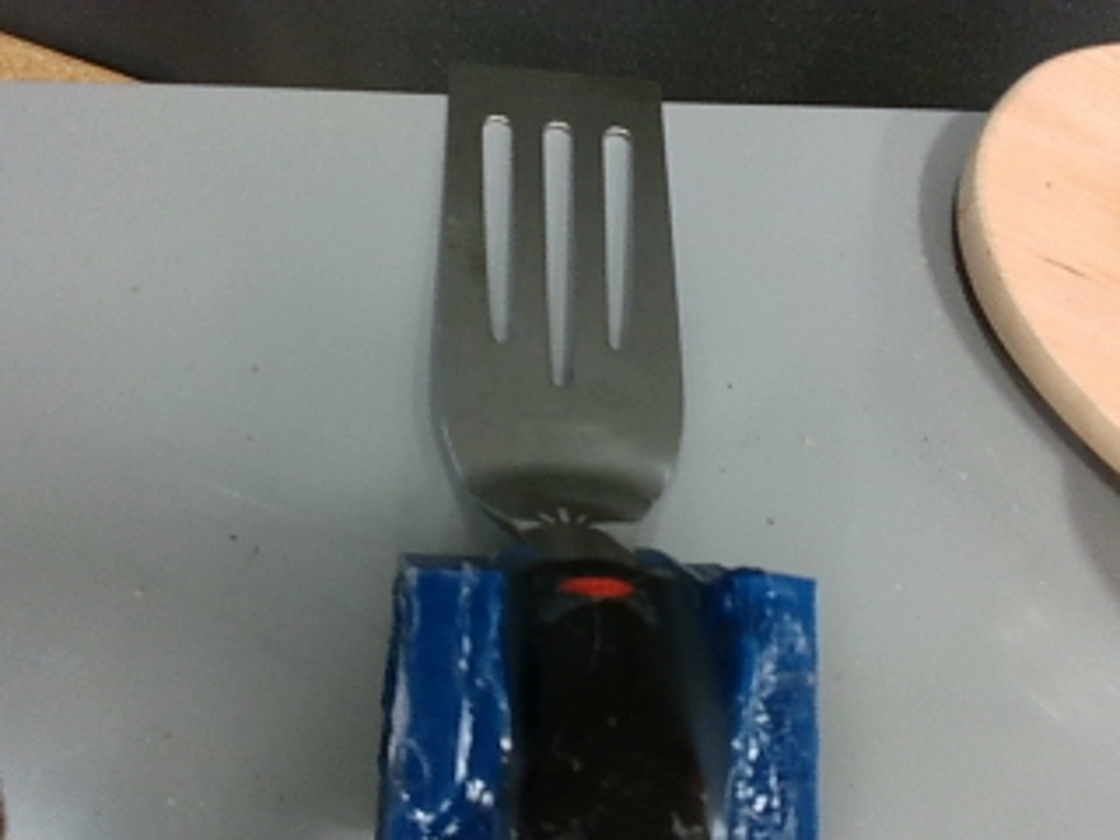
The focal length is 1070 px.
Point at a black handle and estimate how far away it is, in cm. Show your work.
Position in the image: (617, 691)
Edge pixels: (512, 700), (715, 700)
Apparent size = 715 - 512 = 203 px
Physical size ≈ 2.3 cm
Distance = focal length · physical size / apparent size = 1070 · 2.3 / 203 = 12.1 cm
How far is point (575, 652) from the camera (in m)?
0.122
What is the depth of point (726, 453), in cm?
18.6
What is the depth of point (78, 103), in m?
0.189
